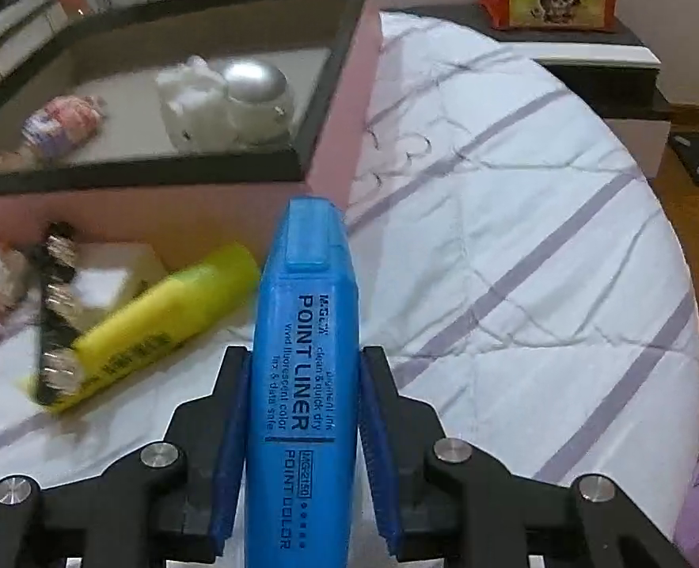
| pixel (275, 326) camera range | 11 centimetres. |
| pixel (447, 112) camera range | 25 centimetres. |
| pixel (543, 445) camera range | 13 centimetres. |
| pixel (56, 253) camera range | 18 centimetres. |
